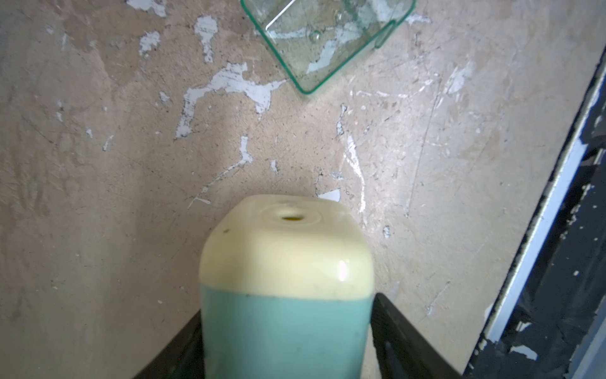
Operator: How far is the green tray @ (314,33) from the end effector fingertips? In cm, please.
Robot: Roughly 13.4 cm
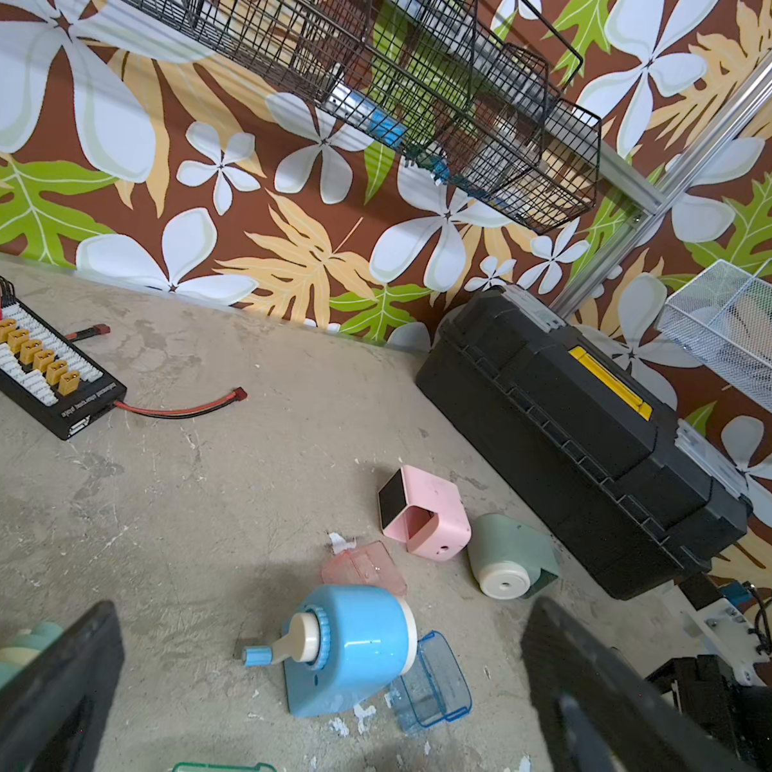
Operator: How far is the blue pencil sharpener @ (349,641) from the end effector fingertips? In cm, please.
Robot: Roughly 19.4 cm
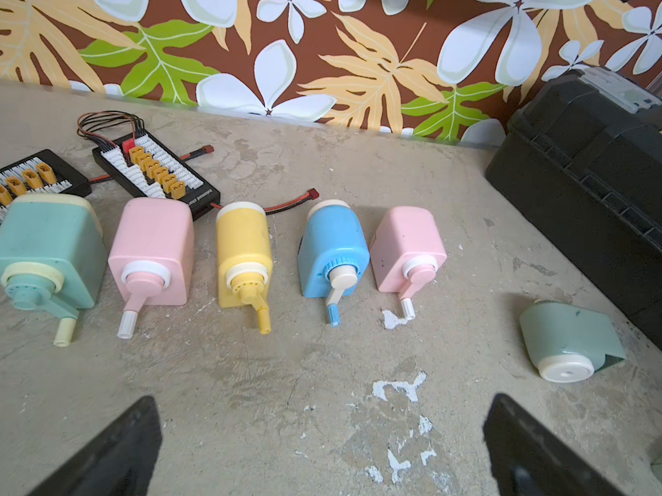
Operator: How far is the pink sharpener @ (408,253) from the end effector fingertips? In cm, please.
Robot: Roughly 24.8 cm
